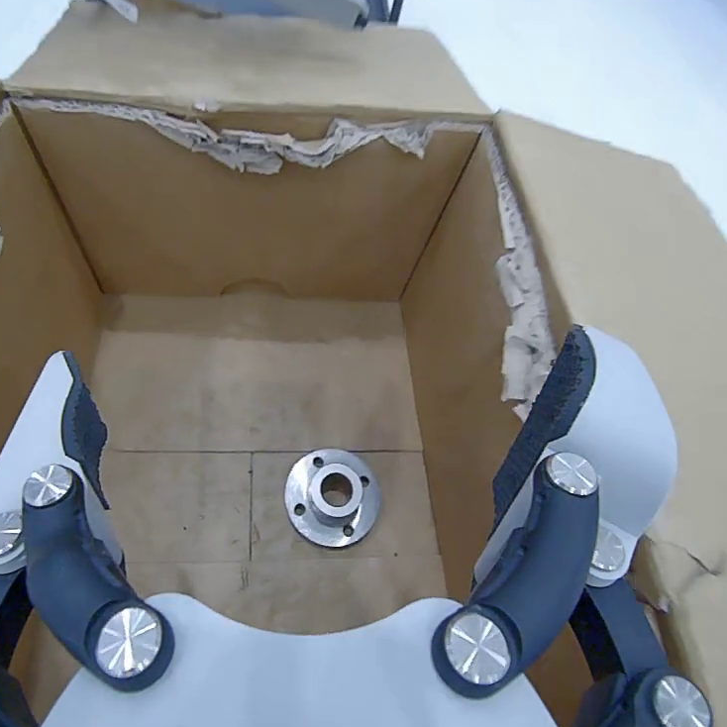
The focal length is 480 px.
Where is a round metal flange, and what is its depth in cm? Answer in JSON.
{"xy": [331, 488], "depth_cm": 28.2}
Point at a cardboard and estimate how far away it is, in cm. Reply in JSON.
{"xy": [247, 322], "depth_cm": 33.2}
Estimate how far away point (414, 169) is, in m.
0.257
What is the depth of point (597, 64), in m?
1.910
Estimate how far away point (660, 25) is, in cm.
220.3
